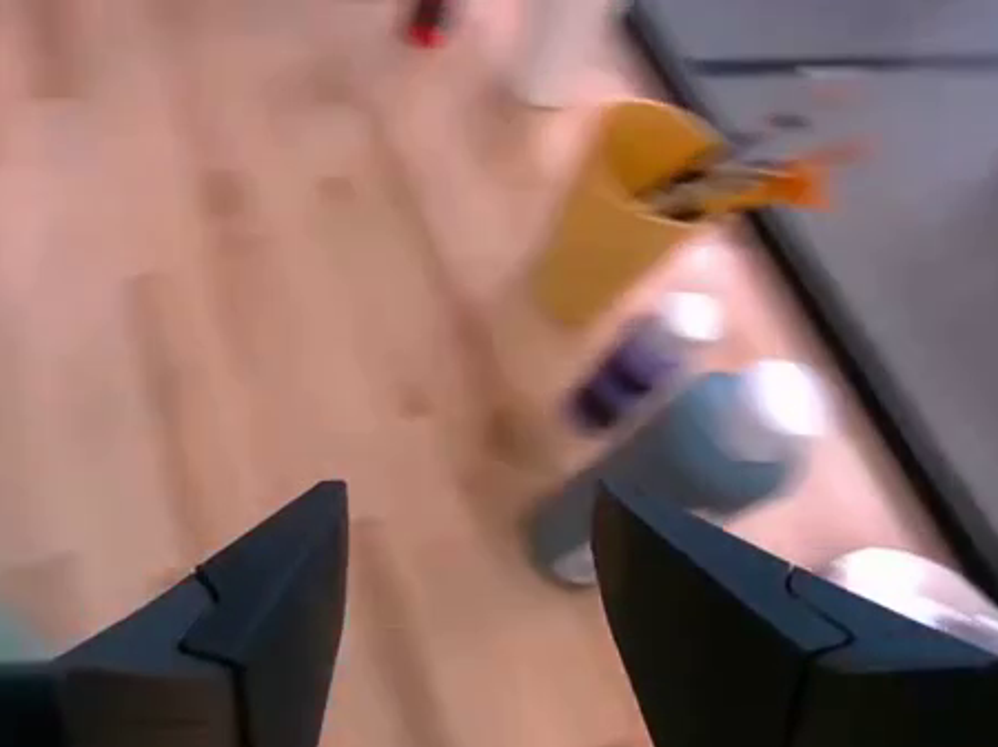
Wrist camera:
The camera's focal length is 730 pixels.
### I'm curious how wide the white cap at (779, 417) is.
Around 29 mm.

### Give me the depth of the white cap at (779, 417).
Around 215 mm.

